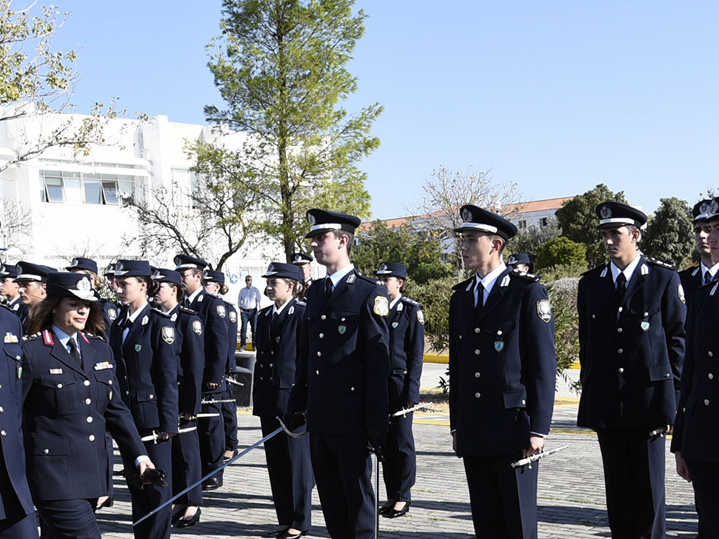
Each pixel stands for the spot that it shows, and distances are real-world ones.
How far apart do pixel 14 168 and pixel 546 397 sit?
1958 inches

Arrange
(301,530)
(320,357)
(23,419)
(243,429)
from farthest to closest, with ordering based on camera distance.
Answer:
1. (243,429)
2. (301,530)
3. (320,357)
4. (23,419)

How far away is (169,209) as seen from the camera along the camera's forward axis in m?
46.1

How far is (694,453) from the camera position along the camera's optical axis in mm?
5660

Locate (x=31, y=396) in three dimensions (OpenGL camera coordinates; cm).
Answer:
(-160, -62, -578)

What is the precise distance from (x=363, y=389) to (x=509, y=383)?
105 cm

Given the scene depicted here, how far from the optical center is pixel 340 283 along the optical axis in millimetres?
7531

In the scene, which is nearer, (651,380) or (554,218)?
(651,380)

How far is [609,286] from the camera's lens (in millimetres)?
8043

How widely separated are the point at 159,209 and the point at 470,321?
1771 inches

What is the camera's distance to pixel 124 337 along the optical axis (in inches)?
407

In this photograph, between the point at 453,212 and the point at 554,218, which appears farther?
the point at 554,218

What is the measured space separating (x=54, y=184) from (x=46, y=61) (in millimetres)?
32748

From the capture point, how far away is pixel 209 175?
1275 inches

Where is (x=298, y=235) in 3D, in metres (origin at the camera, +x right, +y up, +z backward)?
(-1.48, 0.80, -29.42)

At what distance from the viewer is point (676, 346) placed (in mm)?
7877

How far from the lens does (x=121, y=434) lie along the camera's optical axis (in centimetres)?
641

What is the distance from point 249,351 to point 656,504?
17.3 meters

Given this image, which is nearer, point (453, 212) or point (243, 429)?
point (243, 429)

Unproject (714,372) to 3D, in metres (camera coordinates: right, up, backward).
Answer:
(1.71, -0.50, -5.72)

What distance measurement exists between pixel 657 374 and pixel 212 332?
4.69 m

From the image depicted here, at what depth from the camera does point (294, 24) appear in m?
30.8

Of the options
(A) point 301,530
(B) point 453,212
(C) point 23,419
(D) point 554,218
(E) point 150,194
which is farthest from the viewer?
(D) point 554,218
